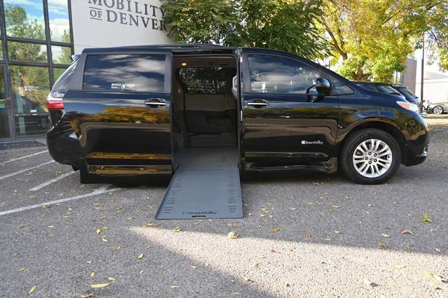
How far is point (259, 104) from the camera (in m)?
4.030
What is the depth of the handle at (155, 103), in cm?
397.1
